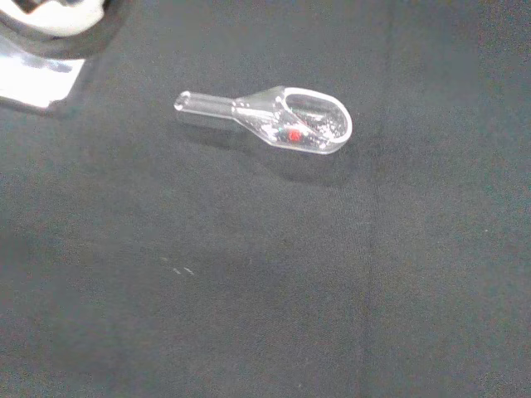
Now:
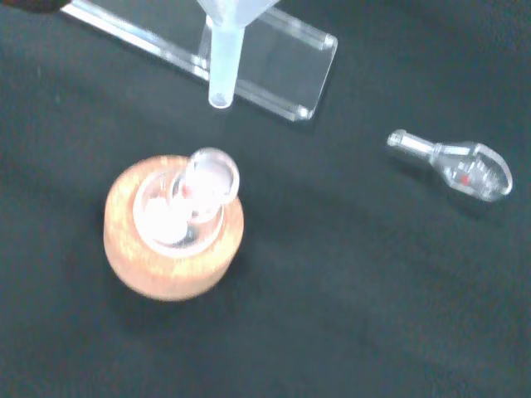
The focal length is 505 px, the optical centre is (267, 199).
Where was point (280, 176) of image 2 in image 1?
[16, 184]
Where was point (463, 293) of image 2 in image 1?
[280, 289]
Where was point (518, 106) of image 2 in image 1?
[385, 17]
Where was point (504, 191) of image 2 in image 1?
[344, 137]
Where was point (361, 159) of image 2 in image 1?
[142, 137]
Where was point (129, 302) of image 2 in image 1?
out of view
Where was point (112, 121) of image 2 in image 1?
out of view
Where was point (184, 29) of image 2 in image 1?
out of view
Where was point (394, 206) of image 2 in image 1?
[186, 190]
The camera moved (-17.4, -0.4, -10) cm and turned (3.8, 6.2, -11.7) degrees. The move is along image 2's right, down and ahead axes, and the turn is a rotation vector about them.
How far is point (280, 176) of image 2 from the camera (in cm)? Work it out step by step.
Match in image 1: (16, 184)
Lens distortion: small
With the camera's turn undone = (16, 184) rotated by (-3.8, -6.2, 11.7) degrees = (-49, 158)
Shift in x = -49 - 280 = -329 px
Pixels from centre = -49 - 267 = -316 px
Depth = (focal length * move right - pixels from centre * move ahead) / shift = (505 * (-17.4) - (-316) * (-10)) / (-329) = (-8787 - 3160) / (-329) = -11947 / (-329) = 36.3 cm
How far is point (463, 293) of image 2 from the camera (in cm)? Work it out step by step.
Match in image 1: (280, 289)
Lens distortion: small
With the camera's turn undone = (280, 289) rotated by (-3.8, -6.2, 11.7) degrees = (203, 320)
Shift in x = 203 - 463 = -260 px
Pixels from centre = 203 - 267 = -64 px
Depth = (focal length * move right - pixels from centre * move ahead) / shift = (505 * (-17.4) - (-64) * (-10)) / (-260) = (-8787 - 640) / (-260) = -9427 / (-260) = 36.3 cm
